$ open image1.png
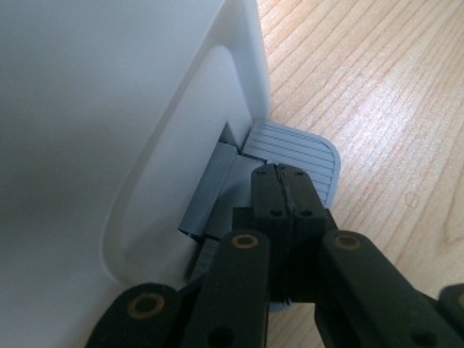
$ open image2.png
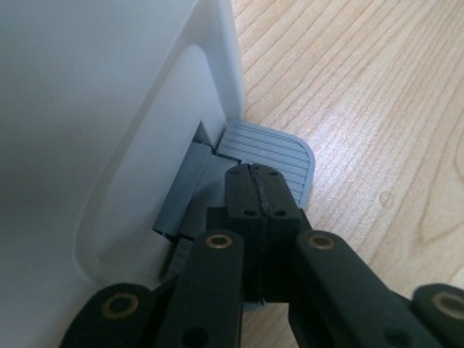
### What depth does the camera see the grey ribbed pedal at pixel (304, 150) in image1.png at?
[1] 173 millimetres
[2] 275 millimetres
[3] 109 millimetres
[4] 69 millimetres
3

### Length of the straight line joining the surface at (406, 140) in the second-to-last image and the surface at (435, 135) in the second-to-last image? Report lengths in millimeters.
11 millimetres

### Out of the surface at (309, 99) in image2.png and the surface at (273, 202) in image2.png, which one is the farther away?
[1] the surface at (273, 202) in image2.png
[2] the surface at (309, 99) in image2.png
2

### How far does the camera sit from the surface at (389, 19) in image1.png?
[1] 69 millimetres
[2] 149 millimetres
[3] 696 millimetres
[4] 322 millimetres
2

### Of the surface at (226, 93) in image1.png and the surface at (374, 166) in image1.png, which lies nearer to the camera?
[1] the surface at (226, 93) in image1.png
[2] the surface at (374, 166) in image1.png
1

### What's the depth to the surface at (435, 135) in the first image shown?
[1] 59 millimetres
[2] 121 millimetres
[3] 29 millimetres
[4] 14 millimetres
2

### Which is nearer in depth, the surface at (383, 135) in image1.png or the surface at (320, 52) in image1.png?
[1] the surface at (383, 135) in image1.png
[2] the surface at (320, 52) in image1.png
1

